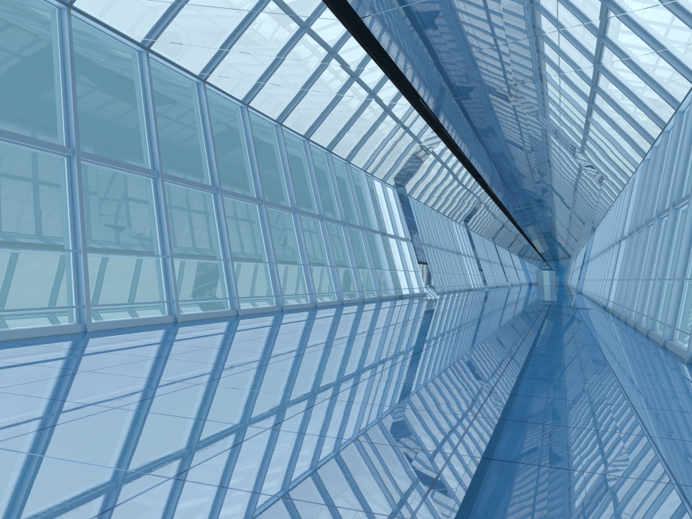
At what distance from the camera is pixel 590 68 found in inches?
378

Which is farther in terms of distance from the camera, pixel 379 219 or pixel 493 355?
pixel 379 219

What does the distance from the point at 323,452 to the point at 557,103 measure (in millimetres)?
9613

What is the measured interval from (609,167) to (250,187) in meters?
22.3

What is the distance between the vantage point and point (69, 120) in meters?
8.51

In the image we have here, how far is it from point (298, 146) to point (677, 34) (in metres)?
31.2

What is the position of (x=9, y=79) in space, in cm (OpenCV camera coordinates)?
(-2704, -1390, 4785)

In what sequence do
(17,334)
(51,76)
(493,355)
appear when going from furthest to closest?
(51,76) > (493,355) > (17,334)

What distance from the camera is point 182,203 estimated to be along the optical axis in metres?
39.7

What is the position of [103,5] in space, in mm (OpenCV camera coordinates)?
(-3471, -3481, 8211)

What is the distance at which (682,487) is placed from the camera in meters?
3.23

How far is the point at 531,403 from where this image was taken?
16.5 ft

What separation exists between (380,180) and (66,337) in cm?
1768

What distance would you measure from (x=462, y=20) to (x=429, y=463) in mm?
5264

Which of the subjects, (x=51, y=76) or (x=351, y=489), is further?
(x=51, y=76)

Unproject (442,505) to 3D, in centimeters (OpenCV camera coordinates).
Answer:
(37, 90, 283)

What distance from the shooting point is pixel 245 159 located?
126ft

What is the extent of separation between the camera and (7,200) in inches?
1849

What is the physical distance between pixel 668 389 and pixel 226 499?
14.8 ft

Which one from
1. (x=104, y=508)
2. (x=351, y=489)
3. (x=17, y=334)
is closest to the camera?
(x=104, y=508)

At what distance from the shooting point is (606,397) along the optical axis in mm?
5432

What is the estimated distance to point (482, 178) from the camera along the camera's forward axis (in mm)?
18672

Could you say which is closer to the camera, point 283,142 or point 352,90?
point 352,90
